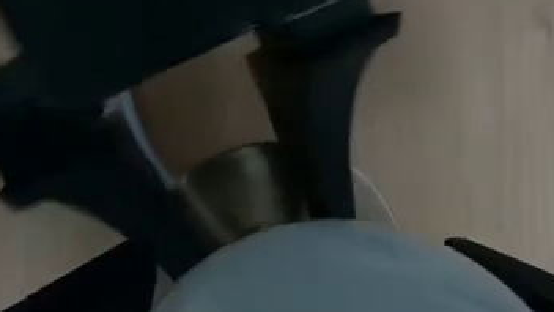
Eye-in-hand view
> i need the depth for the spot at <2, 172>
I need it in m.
Around 0.111 m.
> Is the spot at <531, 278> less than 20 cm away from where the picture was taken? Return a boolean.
True
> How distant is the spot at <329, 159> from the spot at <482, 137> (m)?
Around 0.094 m.
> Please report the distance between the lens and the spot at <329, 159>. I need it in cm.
Around 14.2 cm.
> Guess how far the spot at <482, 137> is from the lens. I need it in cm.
Around 20.8 cm.
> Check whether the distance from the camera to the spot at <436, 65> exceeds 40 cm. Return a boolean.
False
